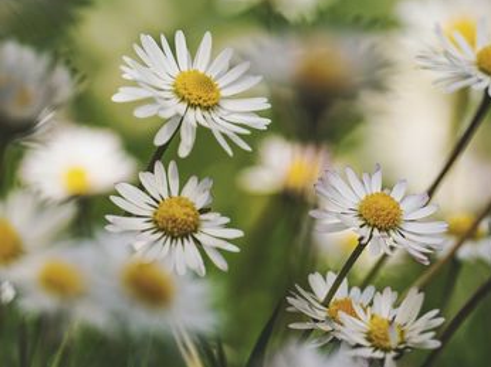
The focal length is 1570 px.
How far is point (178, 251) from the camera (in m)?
0.20
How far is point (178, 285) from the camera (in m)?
0.21
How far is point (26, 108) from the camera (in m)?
0.22
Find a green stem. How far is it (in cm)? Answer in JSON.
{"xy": [463, 316], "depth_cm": 22.6}
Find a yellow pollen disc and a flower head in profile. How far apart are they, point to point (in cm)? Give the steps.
Yellow pollen disc: pixel (148, 284), depth ≈ 20.1 cm
Flower head in profile: pixel (192, 92), depth ≈ 21.8 cm
Offset in the image plane ≈ 2.6 cm
Depth offset = 21.8 − 20.1 = 1.7 cm
Straight-line distance = √(offset in the image plane² + depth offset²) = √(2.6² + 1.7²) = 3.1 cm
